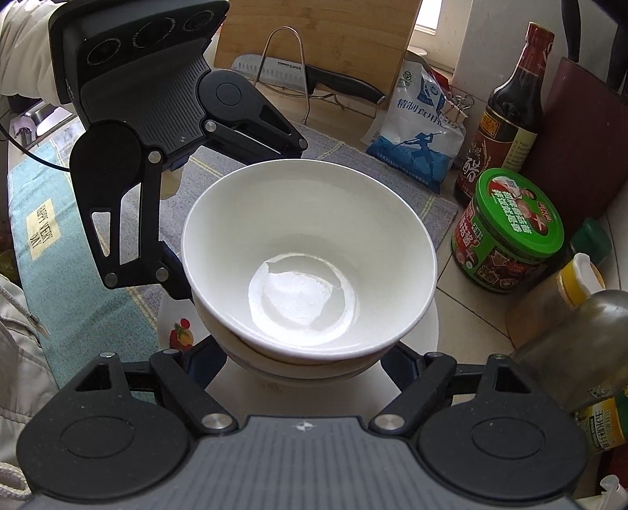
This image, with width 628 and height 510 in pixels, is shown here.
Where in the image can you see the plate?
[427, 333]

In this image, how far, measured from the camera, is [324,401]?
0.168 m

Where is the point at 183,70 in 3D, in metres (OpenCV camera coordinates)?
(-0.071, -0.118, 0.133)

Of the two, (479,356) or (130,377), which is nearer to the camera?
(130,377)

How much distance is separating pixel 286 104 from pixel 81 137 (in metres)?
0.411

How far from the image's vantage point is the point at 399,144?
0.315m

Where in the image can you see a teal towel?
(39,219)

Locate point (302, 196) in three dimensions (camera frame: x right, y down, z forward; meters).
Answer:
(0.000, -0.036, 0.146)

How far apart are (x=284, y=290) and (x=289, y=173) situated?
2.29 inches

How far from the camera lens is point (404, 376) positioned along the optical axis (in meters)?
0.101

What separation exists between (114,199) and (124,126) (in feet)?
0.133

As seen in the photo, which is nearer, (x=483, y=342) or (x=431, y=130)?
(x=483, y=342)

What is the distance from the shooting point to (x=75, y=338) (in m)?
0.197

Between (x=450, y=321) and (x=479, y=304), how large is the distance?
0.134ft

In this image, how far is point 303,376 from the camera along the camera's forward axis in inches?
3.68

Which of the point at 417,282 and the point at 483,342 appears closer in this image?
the point at 417,282

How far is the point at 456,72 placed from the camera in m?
0.297

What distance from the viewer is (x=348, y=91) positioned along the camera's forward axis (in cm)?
34.4

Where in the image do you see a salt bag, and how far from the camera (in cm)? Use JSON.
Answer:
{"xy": [417, 129], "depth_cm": 30.6}

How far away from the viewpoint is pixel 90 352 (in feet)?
0.630
